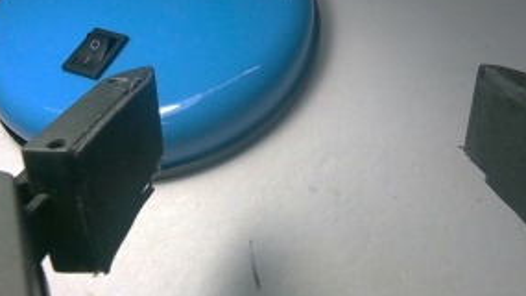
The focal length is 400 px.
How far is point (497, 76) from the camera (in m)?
0.084
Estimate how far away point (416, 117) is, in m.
0.155
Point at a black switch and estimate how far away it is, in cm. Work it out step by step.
Pixel: (95, 54)
Edge pixels: (79, 72), (113, 31)
Size in the image = √((113 - 79)² + (72 - 31)²) = 53 px
Actual size ≈ 2.0 cm
Depth = focal length × actual size / size in the image = 400 × 2.0 / 53 = 15.1 cm
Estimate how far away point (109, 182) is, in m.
0.072
